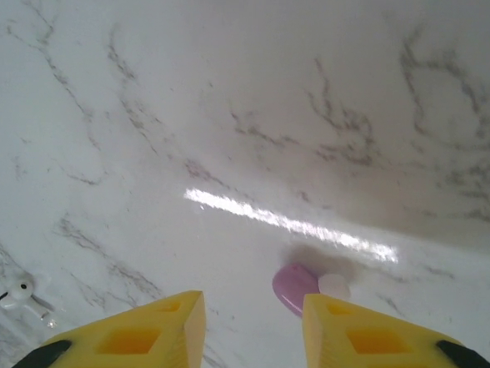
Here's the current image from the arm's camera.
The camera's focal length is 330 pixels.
- Relative to the hand, does the small white earbud near 19,294 fall on the left or right?
- left
- What's the distance from my viewpoint to the small white earbud near 19,294?
- 8.2 inches
